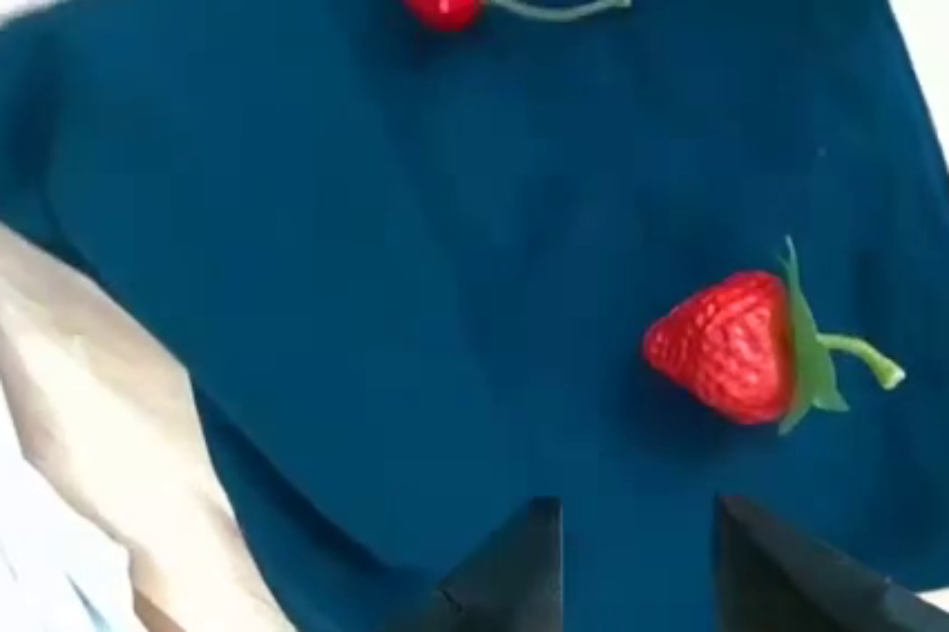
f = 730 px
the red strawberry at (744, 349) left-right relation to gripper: Right
